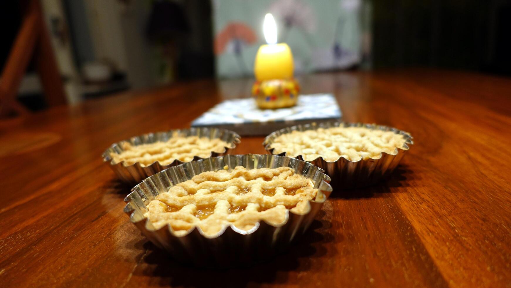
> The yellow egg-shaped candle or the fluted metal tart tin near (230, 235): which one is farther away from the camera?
The yellow egg-shaped candle.
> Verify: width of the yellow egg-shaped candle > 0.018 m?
Yes.
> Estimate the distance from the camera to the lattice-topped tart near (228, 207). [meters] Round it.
~0.23 m.
